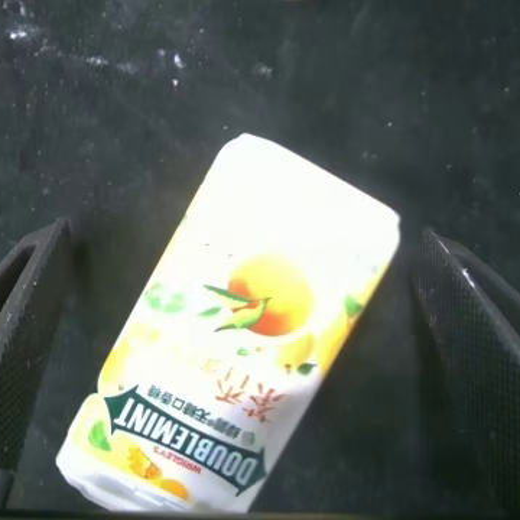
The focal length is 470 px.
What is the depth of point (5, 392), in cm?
8.5
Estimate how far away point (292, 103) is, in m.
0.127
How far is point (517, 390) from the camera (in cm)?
8.0
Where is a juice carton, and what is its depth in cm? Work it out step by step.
Location: (231, 332)
Endpoints: (140, 297), (314, 395)
Apparent size = sqrt((314 - 140)**2 + (395 - 297)**2) = 200 px
Actual size ~ 4.0 cm
Depth = focal length * actual size / apparent size = 470 * 4.0 / 200 = 9.4 cm
